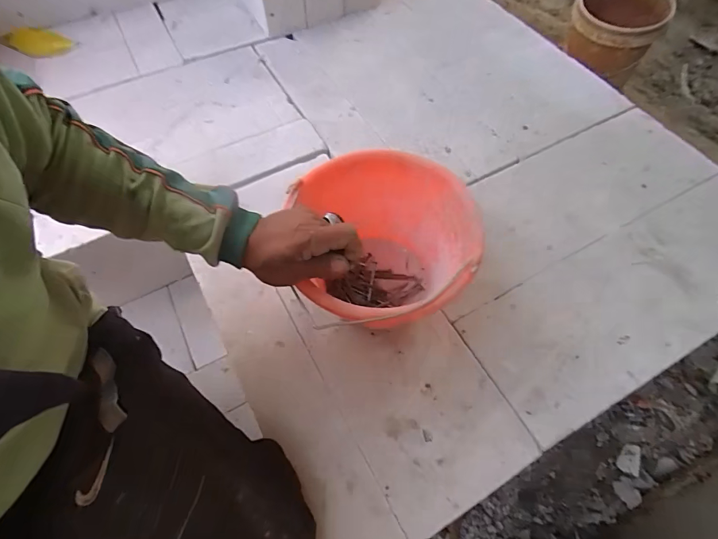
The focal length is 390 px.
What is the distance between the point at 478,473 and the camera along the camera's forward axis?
0.484 metres

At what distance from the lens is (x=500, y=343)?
22.21 inches

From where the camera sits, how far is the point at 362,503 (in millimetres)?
468

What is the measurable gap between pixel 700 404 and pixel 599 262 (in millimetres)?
764

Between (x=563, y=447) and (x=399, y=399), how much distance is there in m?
0.774

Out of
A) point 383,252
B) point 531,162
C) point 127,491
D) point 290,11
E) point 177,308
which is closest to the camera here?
point 127,491

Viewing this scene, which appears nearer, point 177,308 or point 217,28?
point 177,308

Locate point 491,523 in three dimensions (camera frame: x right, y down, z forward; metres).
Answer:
(0.319, 0.612, 0.943)

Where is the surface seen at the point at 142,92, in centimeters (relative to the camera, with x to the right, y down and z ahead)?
(-45.3, -36.9, 81.9)

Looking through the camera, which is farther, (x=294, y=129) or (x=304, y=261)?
(x=294, y=129)

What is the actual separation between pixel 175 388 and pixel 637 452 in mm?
1118

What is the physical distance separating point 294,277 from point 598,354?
0.438m

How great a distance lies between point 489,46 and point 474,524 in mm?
1115

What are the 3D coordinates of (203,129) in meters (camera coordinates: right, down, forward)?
(-0.306, -0.276, 0.771)

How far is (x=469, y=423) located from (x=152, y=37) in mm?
1027

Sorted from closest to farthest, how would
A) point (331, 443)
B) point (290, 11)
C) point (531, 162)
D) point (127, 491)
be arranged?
1. point (127, 491)
2. point (331, 443)
3. point (531, 162)
4. point (290, 11)

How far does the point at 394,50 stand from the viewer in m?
0.895

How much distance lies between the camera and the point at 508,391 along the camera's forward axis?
0.529 meters

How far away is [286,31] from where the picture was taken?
0.932m

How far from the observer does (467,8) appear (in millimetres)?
948

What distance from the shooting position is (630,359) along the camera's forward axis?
0.542m

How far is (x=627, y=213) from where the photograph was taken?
66.4 centimetres

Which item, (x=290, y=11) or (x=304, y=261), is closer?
(x=304, y=261)
